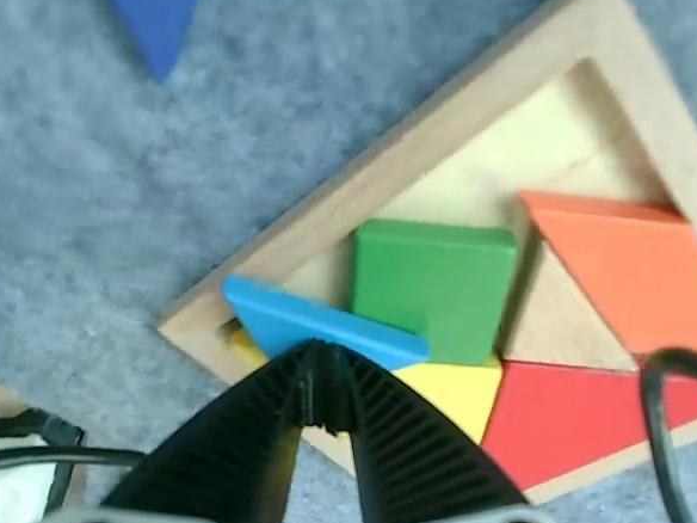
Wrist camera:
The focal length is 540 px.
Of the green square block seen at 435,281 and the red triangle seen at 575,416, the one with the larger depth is the red triangle.
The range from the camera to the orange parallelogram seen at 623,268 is 114mm.
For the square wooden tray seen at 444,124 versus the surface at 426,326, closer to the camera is the square wooden tray seen at 444,124.
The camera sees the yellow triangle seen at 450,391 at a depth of 137mm.
